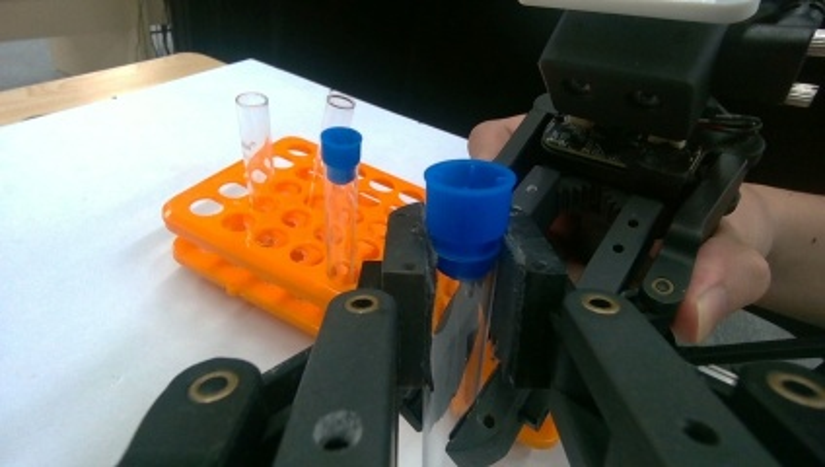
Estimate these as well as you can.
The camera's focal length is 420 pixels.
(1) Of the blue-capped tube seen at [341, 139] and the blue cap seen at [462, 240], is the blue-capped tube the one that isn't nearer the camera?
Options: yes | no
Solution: yes
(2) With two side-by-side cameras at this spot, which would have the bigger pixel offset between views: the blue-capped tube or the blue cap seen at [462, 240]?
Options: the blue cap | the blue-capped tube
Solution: the blue cap
